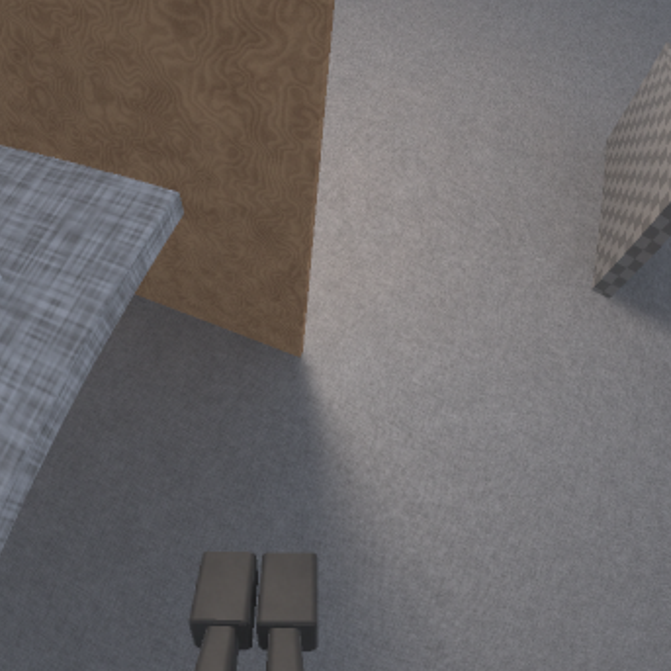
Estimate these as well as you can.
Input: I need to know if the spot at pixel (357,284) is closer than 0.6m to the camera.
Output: nope
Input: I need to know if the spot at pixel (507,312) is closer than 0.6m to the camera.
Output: nope
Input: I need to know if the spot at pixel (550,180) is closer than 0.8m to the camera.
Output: nope
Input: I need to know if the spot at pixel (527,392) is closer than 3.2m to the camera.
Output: yep
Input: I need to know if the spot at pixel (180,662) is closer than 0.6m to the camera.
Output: nope
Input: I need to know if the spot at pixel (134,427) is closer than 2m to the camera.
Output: yep
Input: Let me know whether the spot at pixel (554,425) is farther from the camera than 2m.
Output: nope
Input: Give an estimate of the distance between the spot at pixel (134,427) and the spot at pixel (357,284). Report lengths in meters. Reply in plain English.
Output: Around 0.66m.
